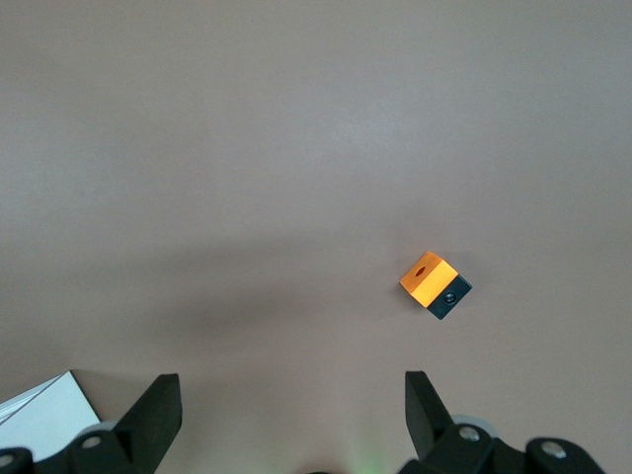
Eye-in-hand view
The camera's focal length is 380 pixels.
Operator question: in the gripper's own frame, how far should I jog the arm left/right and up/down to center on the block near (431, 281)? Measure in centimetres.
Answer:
To line the gripper up with the block near (431, 281) in its own frame, it should move 18.1 cm right and 5.1 cm down.
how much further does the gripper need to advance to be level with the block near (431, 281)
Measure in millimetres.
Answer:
Measured along the approach axis, the fingertips are short of the block near (431, 281) by 395 mm.
